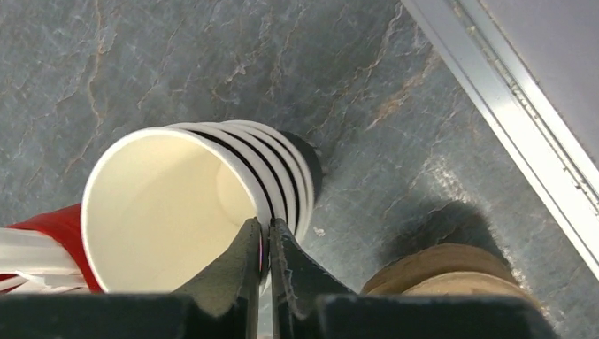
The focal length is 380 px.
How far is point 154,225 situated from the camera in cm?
19.0

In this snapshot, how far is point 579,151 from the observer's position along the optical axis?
274 millimetres

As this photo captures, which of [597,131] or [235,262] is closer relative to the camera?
[235,262]

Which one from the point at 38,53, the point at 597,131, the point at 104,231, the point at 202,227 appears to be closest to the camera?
the point at 104,231

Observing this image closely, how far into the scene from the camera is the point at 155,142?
15.9 centimetres

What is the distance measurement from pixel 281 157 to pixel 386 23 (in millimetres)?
146

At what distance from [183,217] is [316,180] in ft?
0.43

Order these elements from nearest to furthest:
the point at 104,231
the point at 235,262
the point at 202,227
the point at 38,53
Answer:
1. the point at 235,262
2. the point at 104,231
3. the point at 202,227
4. the point at 38,53

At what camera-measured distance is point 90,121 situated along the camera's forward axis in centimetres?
37.0

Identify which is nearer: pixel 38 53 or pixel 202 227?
pixel 202 227

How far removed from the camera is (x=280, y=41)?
0.31m

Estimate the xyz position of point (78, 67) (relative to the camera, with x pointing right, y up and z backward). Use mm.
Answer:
(-219, 101, -364)

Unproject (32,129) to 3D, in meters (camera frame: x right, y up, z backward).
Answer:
(-0.291, 0.044, -0.394)

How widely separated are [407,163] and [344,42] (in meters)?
0.10

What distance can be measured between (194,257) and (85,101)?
25.4 cm

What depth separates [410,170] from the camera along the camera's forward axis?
295 mm

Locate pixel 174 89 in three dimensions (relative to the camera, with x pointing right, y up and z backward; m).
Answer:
(-0.113, 0.072, -0.339)

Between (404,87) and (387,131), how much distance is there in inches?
1.33

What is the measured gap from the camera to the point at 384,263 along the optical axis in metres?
0.31

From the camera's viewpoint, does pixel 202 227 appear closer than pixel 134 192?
No

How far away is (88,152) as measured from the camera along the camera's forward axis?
377 mm

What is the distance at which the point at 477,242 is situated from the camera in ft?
0.95

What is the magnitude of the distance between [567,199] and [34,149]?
493 mm
